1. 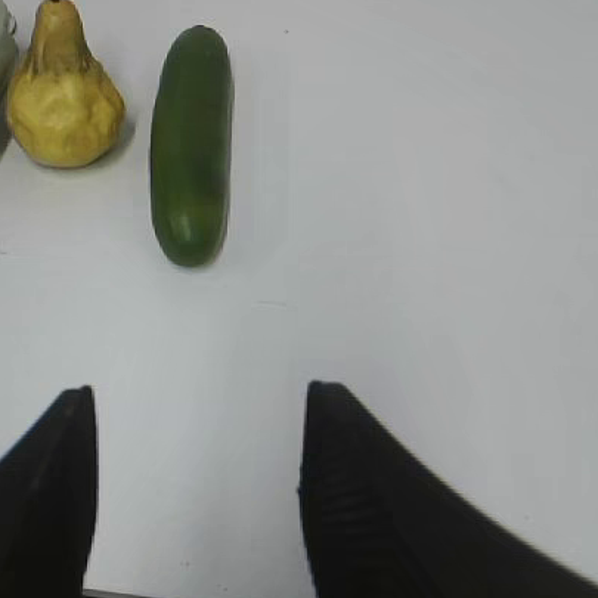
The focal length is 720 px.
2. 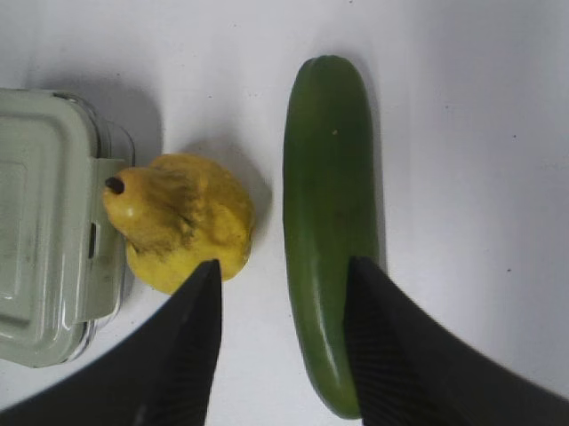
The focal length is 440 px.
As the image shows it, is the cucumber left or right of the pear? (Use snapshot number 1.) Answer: right
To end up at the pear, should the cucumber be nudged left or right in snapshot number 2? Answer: left
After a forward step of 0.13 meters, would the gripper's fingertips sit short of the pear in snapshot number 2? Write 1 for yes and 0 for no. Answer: 0
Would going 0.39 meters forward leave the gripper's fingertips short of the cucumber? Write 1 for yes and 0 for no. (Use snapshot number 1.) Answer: 0
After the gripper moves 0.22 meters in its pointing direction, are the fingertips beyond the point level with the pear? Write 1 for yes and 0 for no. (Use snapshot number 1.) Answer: 0
